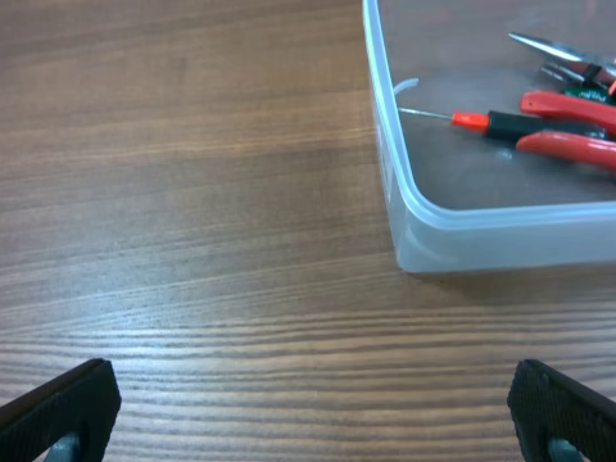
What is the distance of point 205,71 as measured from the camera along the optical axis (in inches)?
13.27

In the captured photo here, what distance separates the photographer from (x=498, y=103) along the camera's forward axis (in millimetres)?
303

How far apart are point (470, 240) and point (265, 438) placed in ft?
0.491

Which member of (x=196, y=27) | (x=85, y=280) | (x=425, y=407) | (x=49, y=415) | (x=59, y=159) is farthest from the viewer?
(x=196, y=27)

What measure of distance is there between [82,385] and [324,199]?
213 mm

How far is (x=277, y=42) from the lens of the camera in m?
0.345

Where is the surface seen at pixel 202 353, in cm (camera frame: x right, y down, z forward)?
(-6.2, 7.2, 24.5)

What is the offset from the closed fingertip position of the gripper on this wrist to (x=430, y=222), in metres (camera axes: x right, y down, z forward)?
(0.048, -0.037, 0.070)

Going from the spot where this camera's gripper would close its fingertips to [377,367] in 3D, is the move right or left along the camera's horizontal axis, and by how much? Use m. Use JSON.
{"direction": "right", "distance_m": 0.038}

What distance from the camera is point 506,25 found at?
0.336m

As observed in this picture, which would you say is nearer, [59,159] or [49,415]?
[49,415]

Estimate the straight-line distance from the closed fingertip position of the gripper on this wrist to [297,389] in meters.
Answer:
0.149

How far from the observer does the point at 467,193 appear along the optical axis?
27.5cm

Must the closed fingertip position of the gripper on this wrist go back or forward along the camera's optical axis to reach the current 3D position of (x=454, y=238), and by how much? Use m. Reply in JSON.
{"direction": "forward", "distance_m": 0.082}

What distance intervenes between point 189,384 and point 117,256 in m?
0.098

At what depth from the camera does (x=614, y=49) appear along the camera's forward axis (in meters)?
0.317

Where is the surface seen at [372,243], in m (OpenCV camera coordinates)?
(0.042, 0.008, 0.266)

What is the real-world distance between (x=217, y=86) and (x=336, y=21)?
0.383ft

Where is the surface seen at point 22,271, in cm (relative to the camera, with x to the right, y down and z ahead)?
(-18.7, 2.6, 27.5)

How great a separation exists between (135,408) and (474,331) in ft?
0.650

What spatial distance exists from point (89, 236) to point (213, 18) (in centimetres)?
21.4

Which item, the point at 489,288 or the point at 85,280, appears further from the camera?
the point at 85,280

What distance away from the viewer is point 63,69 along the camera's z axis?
0.349 metres

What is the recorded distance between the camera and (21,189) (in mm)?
302

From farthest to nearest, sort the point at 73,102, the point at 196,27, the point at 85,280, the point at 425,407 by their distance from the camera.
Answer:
the point at 196,27, the point at 73,102, the point at 85,280, the point at 425,407

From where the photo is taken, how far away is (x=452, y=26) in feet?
1.110

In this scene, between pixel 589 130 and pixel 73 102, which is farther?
pixel 73 102
